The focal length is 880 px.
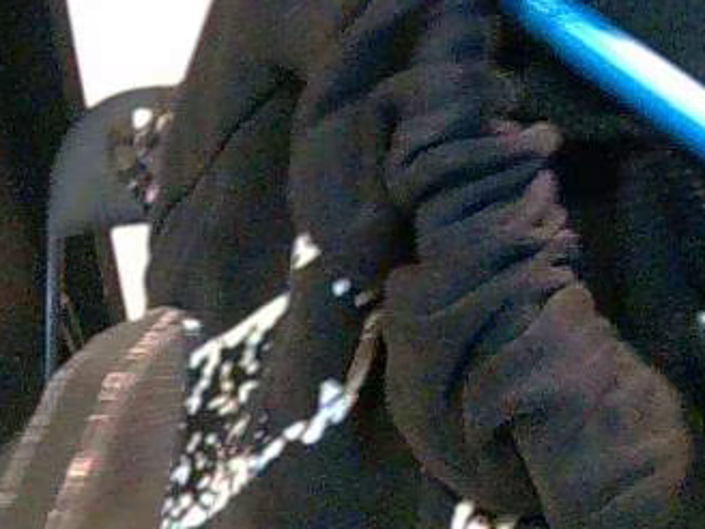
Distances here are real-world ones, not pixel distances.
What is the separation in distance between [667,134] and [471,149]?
3.3 cm

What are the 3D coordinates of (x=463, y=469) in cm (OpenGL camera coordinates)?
(1.4, -2.6, -11.2)

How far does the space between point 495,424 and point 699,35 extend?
66 mm

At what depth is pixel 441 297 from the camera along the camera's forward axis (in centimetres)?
9.8

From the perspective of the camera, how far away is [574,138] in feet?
0.357

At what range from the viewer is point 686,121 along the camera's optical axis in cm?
11.5

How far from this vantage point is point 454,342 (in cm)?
9.7

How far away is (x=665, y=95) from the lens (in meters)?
0.115

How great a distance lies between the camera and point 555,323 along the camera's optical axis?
10.1 centimetres

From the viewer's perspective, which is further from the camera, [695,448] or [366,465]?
[366,465]

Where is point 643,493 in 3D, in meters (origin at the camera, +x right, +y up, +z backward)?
(0.030, -0.024, -0.091)

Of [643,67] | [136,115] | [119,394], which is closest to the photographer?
[119,394]

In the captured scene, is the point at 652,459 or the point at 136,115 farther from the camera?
the point at 136,115

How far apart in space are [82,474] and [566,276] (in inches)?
2.41

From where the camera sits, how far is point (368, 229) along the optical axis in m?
0.105

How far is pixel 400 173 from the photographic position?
10.0 centimetres

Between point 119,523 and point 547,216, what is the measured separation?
0.060 metres

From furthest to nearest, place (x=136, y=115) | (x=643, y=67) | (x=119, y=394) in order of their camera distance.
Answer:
(x=136, y=115), (x=643, y=67), (x=119, y=394)

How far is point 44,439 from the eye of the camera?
0.079 meters

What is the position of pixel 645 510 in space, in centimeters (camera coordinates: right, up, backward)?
(3.0, -2.5, -9.0)
